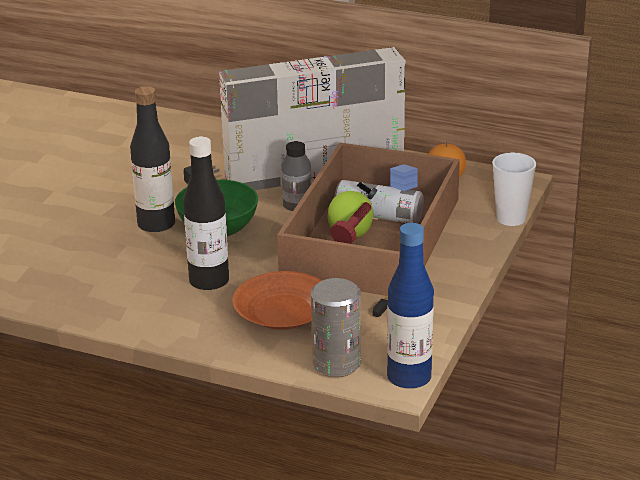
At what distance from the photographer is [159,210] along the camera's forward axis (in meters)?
2.348

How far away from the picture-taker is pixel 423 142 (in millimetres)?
2751

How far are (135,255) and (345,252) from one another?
13.45 inches

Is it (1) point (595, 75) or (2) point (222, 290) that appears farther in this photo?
(1) point (595, 75)

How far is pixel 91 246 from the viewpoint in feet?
7.656

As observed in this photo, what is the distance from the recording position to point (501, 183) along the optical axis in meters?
2.325

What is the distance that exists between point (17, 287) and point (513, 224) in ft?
2.516

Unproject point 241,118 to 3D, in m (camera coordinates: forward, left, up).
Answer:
(2.398, 0.125, 0.193)

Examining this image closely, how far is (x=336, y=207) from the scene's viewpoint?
229.6 centimetres

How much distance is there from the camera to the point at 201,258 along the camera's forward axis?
219.6 centimetres

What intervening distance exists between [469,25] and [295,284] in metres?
0.653

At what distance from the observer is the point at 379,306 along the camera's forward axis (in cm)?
215.6

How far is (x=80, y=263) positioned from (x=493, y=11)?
1.998 metres

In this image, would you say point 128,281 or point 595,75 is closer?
point 128,281

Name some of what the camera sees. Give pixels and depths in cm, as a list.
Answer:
- bolt [348, 227]: 222.7 cm
- cup [513, 187]: 231.9 cm

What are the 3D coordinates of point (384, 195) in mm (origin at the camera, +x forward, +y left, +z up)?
(2348, -100, 69)

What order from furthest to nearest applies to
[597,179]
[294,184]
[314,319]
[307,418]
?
[597,179], [307,418], [294,184], [314,319]

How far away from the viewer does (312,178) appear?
8.176ft
